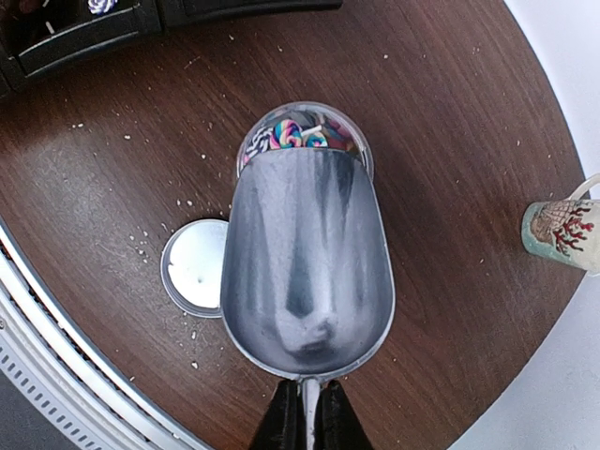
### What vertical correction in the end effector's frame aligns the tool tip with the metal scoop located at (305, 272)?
It's 2.7 cm up in the gripper's frame.

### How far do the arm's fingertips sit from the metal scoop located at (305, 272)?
Around 4.1 cm, I'd say.

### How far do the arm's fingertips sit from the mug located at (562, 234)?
Around 37.5 cm, I'd say.

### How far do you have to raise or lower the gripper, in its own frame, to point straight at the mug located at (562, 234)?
Move the gripper 4.5 cm down.

